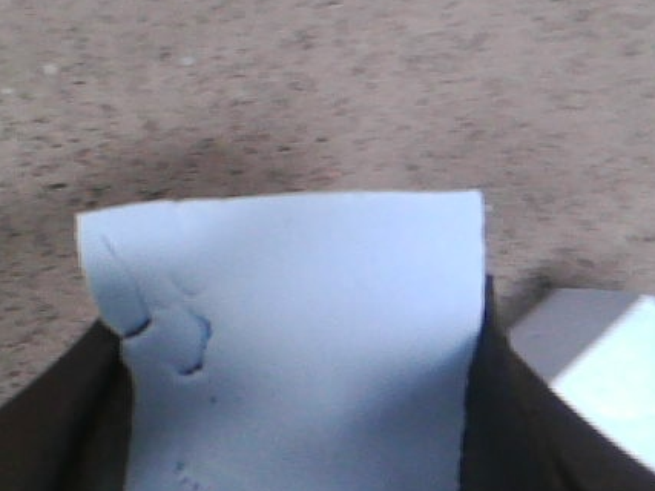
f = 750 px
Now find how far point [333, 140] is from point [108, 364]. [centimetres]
~17.8 cm
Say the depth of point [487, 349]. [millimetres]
~108 mm
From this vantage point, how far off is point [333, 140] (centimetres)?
~26.8 cm
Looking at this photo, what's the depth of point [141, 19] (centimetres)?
~25.8 cm
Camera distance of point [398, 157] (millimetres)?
~272 mm
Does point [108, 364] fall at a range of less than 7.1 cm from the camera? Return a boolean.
false
